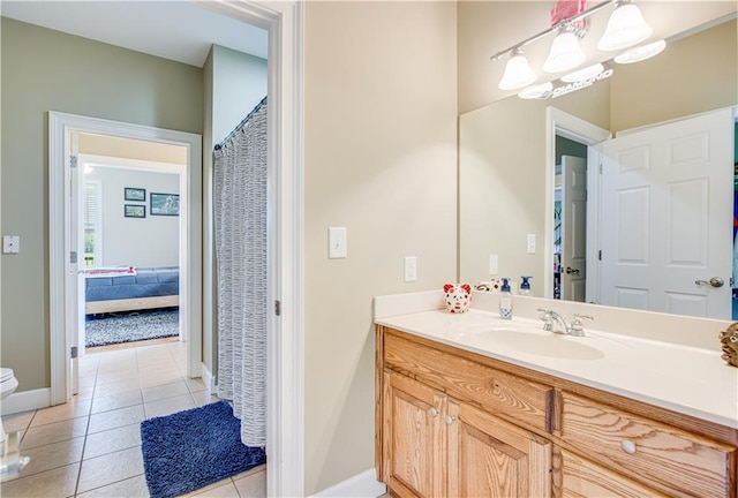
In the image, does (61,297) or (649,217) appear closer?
(649,217)

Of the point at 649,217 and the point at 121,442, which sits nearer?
the point at 649,217

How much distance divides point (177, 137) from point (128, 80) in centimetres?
54

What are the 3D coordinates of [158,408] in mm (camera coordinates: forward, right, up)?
(2451, -1499, -1138)

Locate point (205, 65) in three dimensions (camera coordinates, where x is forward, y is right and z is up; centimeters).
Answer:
(303, -144, 162)

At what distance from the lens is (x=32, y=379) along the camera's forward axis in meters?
2.46

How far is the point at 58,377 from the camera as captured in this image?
253 centimetres

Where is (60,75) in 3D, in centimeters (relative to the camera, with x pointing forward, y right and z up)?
(257, -230, 130)

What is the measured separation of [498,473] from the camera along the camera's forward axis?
3.59ft

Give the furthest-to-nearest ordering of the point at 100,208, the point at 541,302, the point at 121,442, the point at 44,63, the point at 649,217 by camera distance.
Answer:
the point at 100,208, the point at 44,63, the point at 121,442, the point at 541,302, the point at 649,217

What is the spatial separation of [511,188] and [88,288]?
5.67 m

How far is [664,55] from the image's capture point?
1229mm

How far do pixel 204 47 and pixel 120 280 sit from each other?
12.8ft

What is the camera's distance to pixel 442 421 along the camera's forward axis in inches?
50.4

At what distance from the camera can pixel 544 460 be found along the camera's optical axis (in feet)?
3.21

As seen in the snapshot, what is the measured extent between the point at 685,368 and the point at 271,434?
1.42m

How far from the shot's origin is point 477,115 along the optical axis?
181cm

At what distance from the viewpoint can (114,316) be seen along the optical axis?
209 inches

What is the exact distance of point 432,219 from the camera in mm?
1812

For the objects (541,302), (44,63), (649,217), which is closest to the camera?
(649,217)

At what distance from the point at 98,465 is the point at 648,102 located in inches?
119

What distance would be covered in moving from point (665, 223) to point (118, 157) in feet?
20.5

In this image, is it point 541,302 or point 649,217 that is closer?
point 649,217
